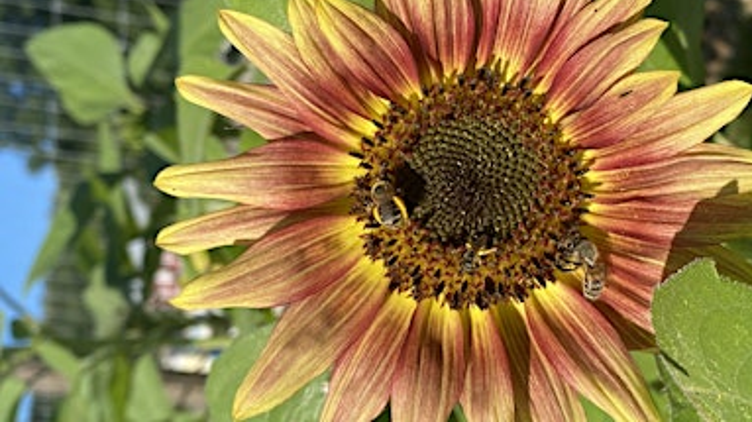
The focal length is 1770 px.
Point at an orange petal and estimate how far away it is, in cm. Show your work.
Pixel: (269, 175)
Endpoints: (154, 183), (362, 169)
Size in the image = sqrt((362 - 154)^2 + (183 - 169)^2) = 208 px
Actual size ≈ 4.3 cm
Depth = focal length * actual size / size in the image = 1770 * 4.3 / 208 = 36.6 cm
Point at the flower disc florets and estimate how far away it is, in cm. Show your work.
Pixel: (470, 193)
Endpoints: (446, 301), (495, 75)
Size in the image = sqrt((495 - 446)^2 + (301 - 75)^2) = 231 px
Actual size ≈ 5.2 cm
Depth = focal length * actual size / size in the image = 1770 * 5.2 / 231 = 39.8 cm
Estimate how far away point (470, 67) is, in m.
0.386
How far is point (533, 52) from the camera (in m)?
0.375
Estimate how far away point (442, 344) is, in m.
0.384
